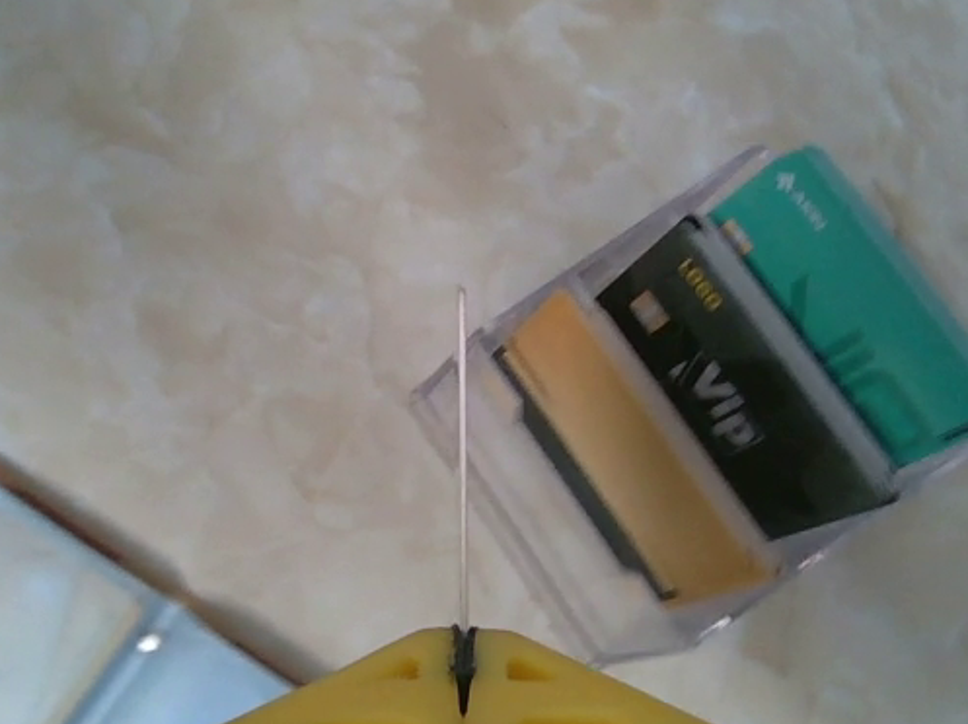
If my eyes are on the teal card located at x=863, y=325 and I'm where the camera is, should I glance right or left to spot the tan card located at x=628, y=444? left
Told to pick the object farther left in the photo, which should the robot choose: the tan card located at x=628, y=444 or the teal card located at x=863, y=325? the tan card
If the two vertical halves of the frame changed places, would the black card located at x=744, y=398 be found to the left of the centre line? yes
